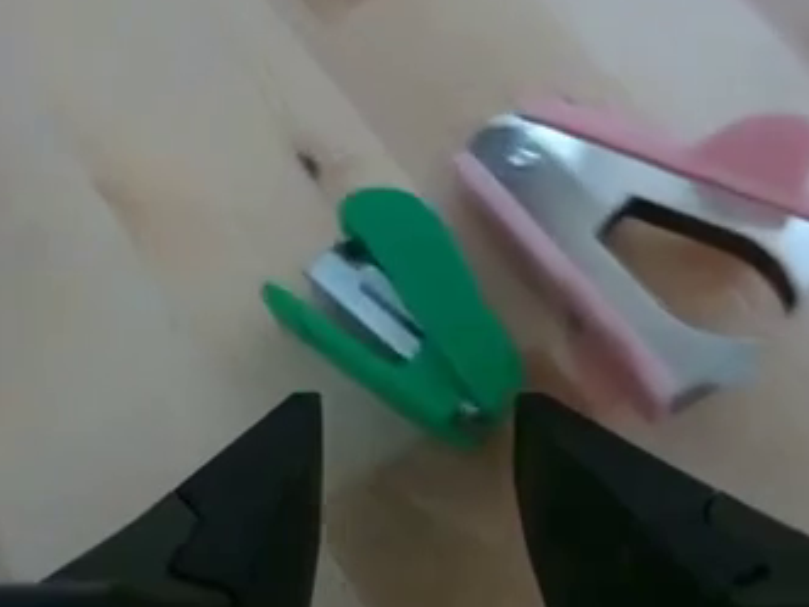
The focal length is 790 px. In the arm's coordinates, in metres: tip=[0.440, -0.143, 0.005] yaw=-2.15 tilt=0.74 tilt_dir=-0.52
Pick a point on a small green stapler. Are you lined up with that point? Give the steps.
Small green stapler: pixel (395, 310)
Where the gripper would land, going straight down: (422, 436)
Error right in the image ≈ -0.003 m
Error up in the image ≈ 0.018 m
Image right, in the arm's axes = (cos(yaw), sin(yaw)) = (cos(-2.15), sin(-2.15)) = (-0.547, -0.837)
Image up, in the arm's axes = (-sin(yaw), cos(yaw)) = (0.837, -0.547)
Move = error right * image right + error up * image up = -0.003 * (-0.547, -0.837) + 0.018 * (0.837, -0.547) = (0.017, -0.007) m
Goal = tip + move = (0.440, -0.143) + (0.017, -0.007) = (0.457, -0.150) m
Length of the move = sqrt(0.017^2 + (-0.007)^2) = 0.018 m
Lined up (within 0.02 m)? 0.018 < 0.02, so yes
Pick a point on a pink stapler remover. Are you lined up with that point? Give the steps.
Pink stapler remover: pixel (598, 225)
Where the gripper would land, going straight down: (422, 436)
Error right in the image ≈ 0.027 m
Error up in the image ≈ 0.030 m
Image right, in the arm's axes = (cos(yaw), sin(yaw)) = (cos(-2.15), sin(-2.15)) = (-0.547, -0.837)
Image up, in the arm's axes = (-sin(yaw), cos(yaw)) = (0.837, -0.547)
Move = error right * image right + error up * image up = 0.027 * (-0.547, -0.837) + 0.030 * (0.837, -0.547) = (0.010, -0.039) m
Goal = tip + move = (0.440, -0.143) + (0.010, -0.039) = (0.450, -0.182) m
Length of the move = sqrt(0.010^2 + (-0.039)^2) = 0.040 m
Lined up (within 0.02 m)? 0.040 >= 0.02, so no
